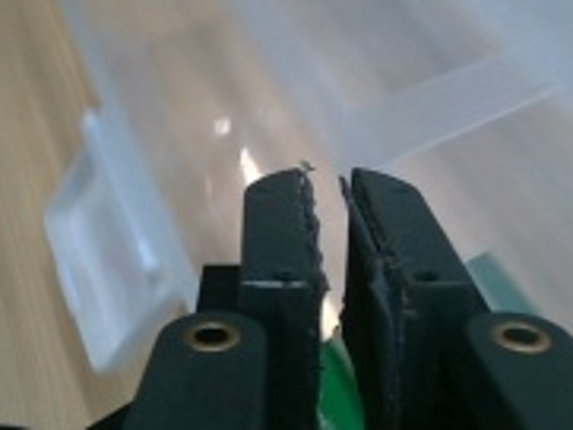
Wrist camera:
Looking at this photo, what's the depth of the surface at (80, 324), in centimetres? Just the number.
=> 22.6
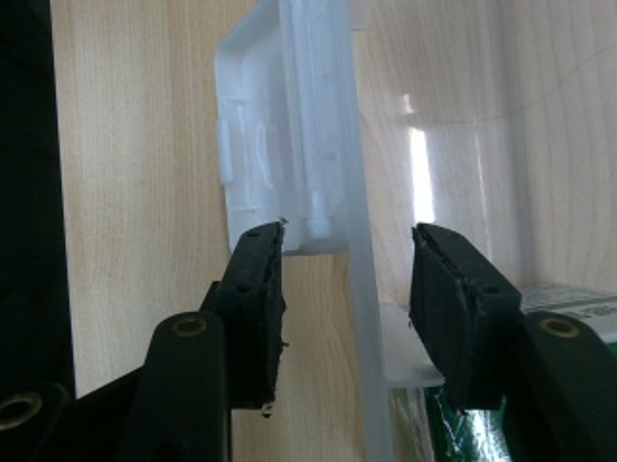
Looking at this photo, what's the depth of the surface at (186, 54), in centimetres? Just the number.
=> 18.5
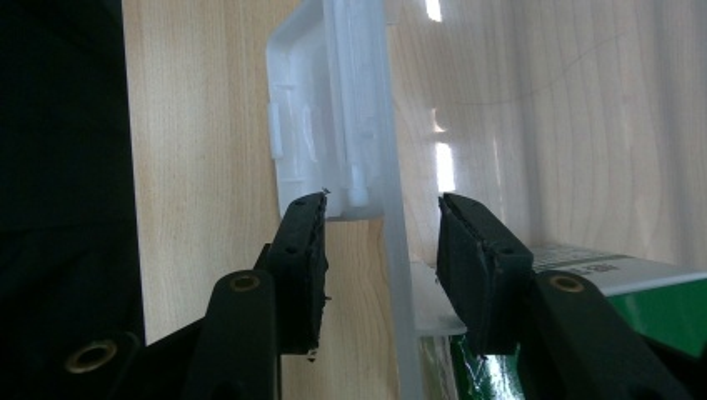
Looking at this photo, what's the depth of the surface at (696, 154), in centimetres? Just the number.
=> 17.7
